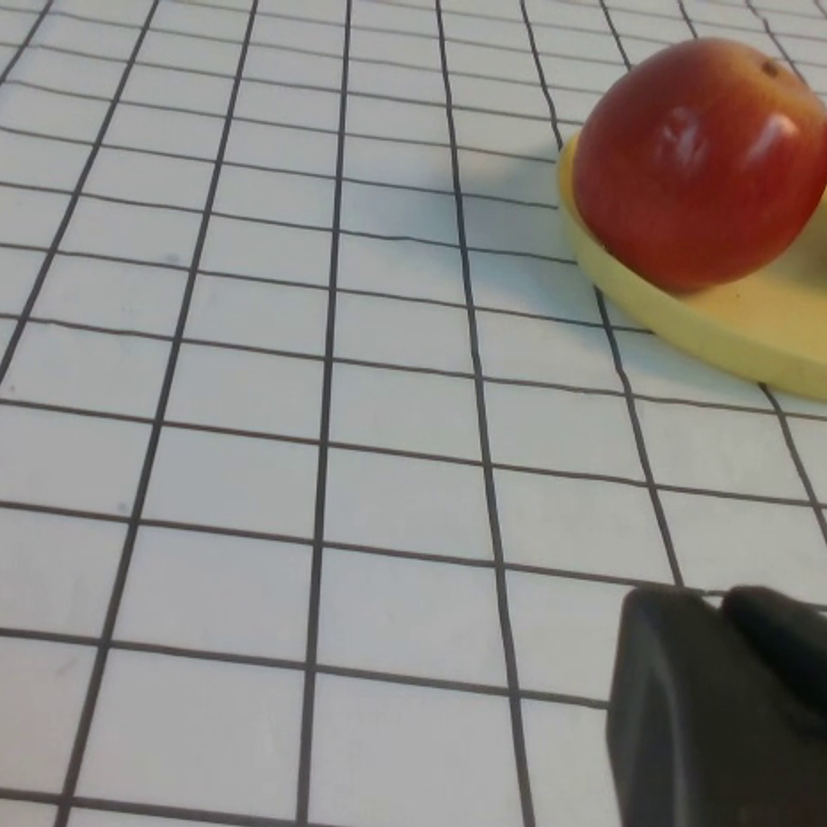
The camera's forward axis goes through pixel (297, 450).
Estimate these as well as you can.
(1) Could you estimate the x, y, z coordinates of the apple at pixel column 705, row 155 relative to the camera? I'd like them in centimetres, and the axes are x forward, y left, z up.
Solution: (34.9, -13.0, 9.5)
